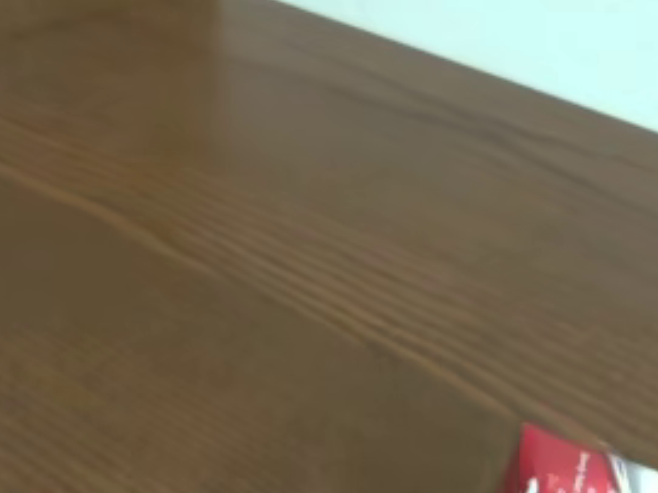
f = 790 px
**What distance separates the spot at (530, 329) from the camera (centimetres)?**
38.0 cm

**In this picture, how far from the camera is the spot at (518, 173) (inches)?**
20.1 in

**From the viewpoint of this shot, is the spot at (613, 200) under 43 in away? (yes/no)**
yes

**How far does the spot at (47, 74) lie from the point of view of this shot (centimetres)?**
57.5 cm

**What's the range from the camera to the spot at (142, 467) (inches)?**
11.9 in

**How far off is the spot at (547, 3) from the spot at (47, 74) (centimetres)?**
35.8 cm

